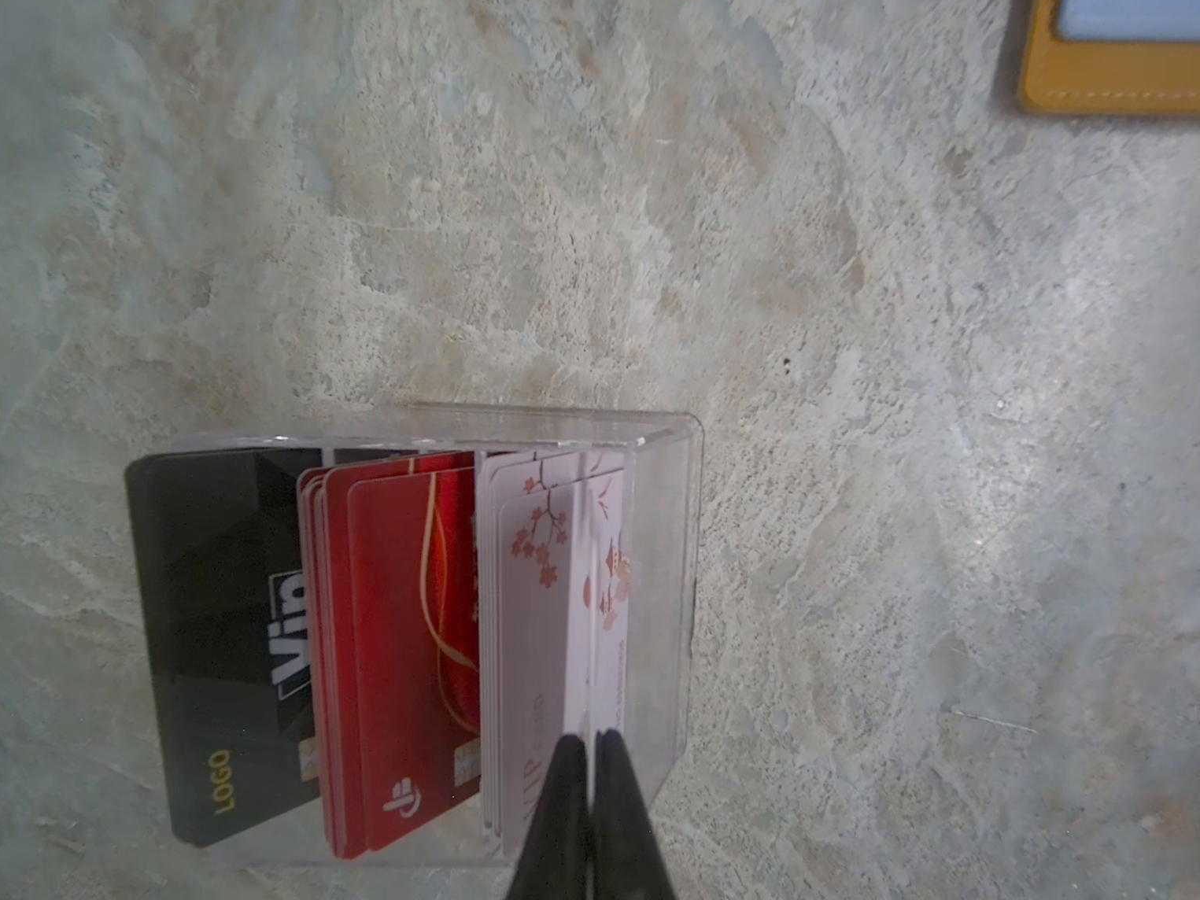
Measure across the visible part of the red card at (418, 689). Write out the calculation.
Physical size ≈ 8.4 cm
Opposite edges: (409, 476), (425, 823)
Size in pixels = sqrt((425 - 409)^2 + (823 - 476)^2) = 347 px
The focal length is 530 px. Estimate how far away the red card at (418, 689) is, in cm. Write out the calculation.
Distance = focal length * physical size / size in pixels = 530 * 8.4 / 347 = 12.8 cm
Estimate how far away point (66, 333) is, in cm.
19.0
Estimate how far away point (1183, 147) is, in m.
0.128
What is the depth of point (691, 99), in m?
0.144
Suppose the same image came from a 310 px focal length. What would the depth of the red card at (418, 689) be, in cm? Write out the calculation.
Distance = focal length * physical size / size in pixels = 310 * 8.4 / 347 = 7.5 cm
